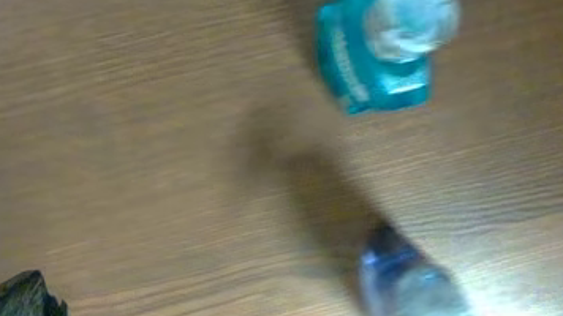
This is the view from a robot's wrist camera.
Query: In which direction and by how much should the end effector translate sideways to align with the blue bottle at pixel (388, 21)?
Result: 3.9 centimeters to the right to line up with the blue bottle at pixel (388, 21).
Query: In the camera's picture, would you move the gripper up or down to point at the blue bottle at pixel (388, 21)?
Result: Go up.
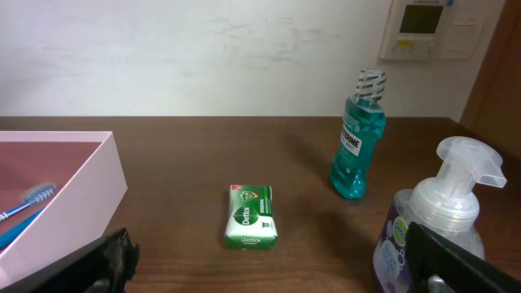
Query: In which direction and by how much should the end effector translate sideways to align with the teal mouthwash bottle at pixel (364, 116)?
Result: 13.0 centimeters to the right to line up with the teal mouthwash bottle at pixel (364, 116).
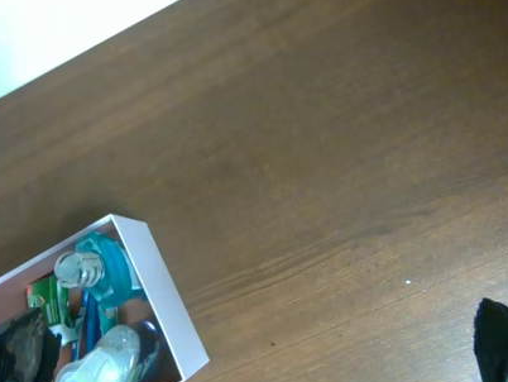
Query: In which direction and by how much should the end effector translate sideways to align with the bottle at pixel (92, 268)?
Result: 13.7 centimeters to the left to line up with the bottle at pixel (92, 268).
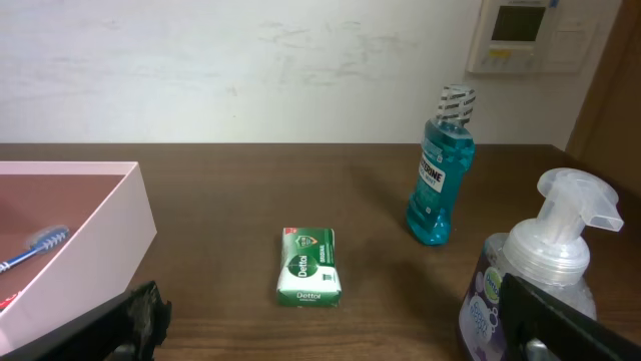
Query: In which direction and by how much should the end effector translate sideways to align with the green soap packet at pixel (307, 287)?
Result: 0.9 centimeters to the left to line up with the green soap packet at pixel (307, 287).
